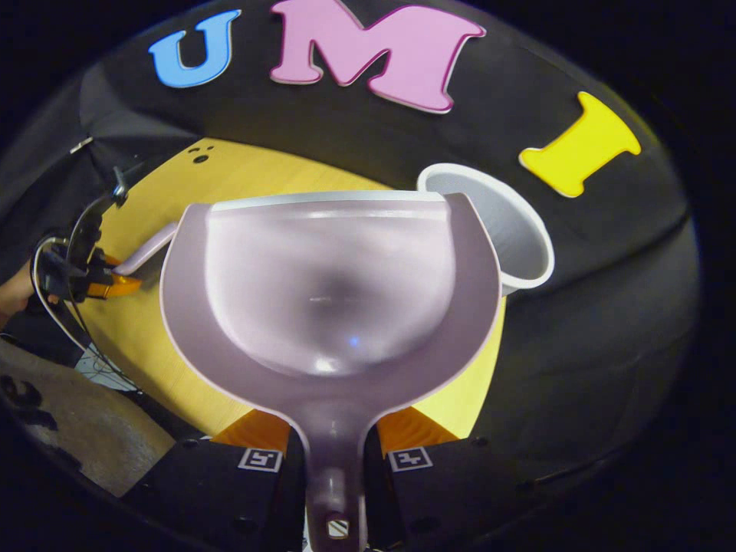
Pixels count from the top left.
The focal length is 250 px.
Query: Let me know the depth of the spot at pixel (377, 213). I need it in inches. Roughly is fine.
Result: Around 7 inches.
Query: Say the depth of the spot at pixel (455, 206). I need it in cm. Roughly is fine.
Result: Around 17 centimetres.
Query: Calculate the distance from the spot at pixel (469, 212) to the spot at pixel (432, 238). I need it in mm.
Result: Around 36 millimetres.
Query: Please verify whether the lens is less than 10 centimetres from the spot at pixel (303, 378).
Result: No.
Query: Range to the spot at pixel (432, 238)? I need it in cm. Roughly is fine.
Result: Around 17 centimetres.
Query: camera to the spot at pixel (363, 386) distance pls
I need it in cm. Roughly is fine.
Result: Around 13 centimetres.
